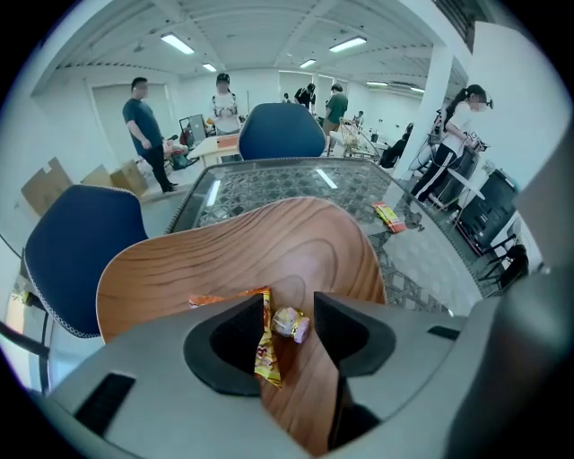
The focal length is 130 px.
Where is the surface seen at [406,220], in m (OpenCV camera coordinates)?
(0.285, -0.018, 0.267)

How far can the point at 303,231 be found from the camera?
125mm

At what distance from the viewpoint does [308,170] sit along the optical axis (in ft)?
1.307

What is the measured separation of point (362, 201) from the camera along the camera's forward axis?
0.309 meters

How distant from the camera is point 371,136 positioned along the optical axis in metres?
1.416

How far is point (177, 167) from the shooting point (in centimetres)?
253.8

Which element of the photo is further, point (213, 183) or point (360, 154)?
point (360, 154)

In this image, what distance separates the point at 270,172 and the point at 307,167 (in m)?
0.121

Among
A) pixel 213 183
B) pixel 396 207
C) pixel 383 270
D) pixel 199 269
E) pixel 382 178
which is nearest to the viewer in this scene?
pixel 199 269

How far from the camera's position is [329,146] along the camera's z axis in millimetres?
1823

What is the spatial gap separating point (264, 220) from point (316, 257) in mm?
64

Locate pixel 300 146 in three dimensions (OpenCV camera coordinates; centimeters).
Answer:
(5.8, -43.1, 64.7)

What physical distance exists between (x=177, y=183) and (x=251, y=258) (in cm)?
308.1

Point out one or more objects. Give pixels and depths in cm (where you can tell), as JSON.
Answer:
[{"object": "wrapped candy", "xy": [292, 324]}, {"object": "yellow wrapper", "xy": [265, 353]}, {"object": "wooden container", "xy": [269, 242], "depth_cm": 13.7}]

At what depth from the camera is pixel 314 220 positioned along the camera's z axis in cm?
12.2

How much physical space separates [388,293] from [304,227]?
174mm

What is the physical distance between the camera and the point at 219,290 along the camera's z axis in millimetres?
126

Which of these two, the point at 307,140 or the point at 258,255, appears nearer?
the point at 258,255
